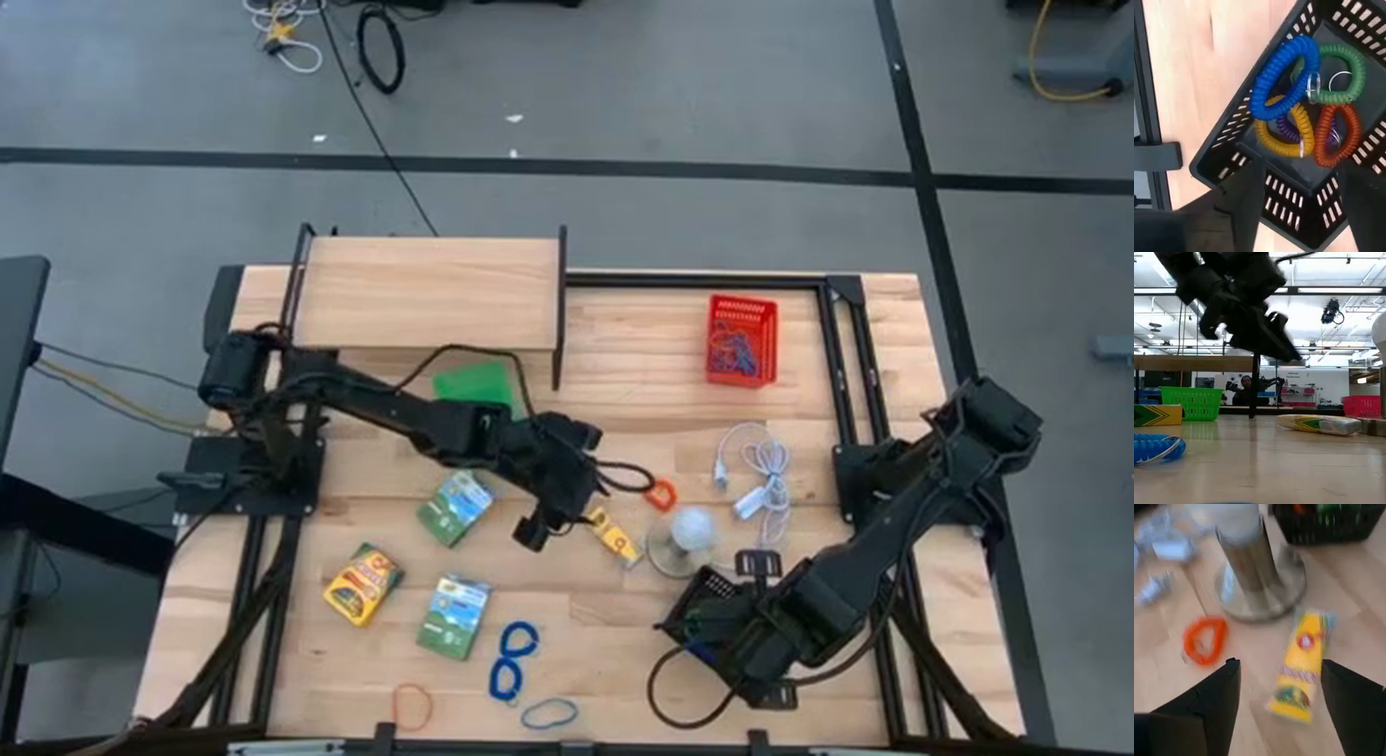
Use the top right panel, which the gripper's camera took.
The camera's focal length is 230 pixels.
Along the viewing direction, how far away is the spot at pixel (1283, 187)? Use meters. The spot at pixel (1283, 187) sits about 0.196 m away.
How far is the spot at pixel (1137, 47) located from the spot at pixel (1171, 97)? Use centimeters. Close to 4.9 cm.
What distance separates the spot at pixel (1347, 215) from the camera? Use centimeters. About 8.9 cm from the camera.
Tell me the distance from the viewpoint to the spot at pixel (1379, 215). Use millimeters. The camera is 66 mm from the spot at pixel (1379, 215).
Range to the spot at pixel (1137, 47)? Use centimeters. The spot at pixel (1137, 47) sits about 20.6 cm away.
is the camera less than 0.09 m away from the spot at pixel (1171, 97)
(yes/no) No.
